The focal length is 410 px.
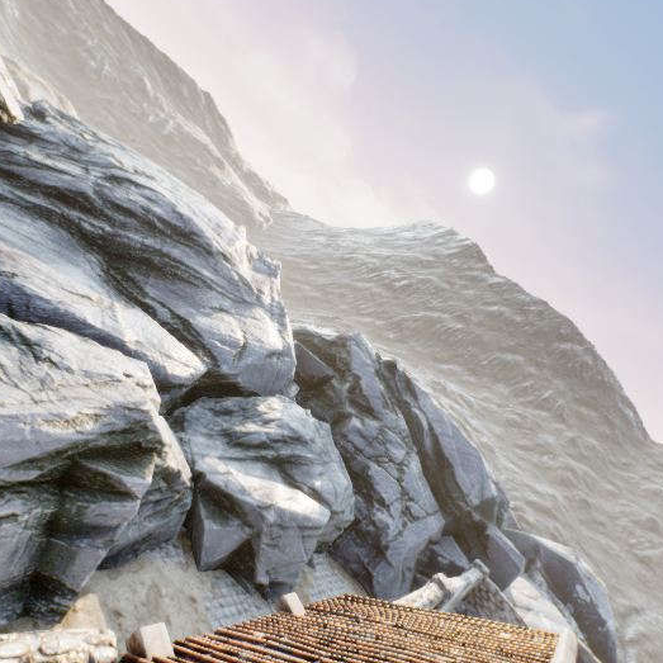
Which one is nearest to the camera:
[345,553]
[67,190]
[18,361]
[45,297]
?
[18,361]

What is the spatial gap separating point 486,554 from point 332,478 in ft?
34.3

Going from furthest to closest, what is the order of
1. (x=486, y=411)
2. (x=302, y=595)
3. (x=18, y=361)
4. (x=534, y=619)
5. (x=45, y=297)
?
(x=486, y=411) → (x=534, y=619) → (x=302, y=595) → (x=45, y=297) → (x=18, y=361)

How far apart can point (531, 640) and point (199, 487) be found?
8.64 m

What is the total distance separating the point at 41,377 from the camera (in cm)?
762

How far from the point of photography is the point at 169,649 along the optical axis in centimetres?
497

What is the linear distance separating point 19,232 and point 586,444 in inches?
3449

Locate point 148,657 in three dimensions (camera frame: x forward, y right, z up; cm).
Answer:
(473, -211, -377)

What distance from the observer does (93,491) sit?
24.5 ft

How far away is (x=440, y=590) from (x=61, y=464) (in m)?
11.6

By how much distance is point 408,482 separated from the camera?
1867 centimetres

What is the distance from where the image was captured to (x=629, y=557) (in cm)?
5076

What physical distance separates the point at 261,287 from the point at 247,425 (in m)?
7.48

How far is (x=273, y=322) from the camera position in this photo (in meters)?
18.5

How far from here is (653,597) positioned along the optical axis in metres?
45.3

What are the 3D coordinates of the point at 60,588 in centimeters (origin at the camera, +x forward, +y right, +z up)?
(745, -494, -470)

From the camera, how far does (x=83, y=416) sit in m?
7.32

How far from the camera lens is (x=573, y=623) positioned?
2133cm

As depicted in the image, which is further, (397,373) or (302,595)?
(397,373)

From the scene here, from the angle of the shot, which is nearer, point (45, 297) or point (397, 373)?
point (45, 297)

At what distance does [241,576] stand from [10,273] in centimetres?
997

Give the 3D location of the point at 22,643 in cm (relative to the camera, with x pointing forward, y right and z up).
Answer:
(414, -312, -315)

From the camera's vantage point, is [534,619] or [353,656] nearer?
[353,656]
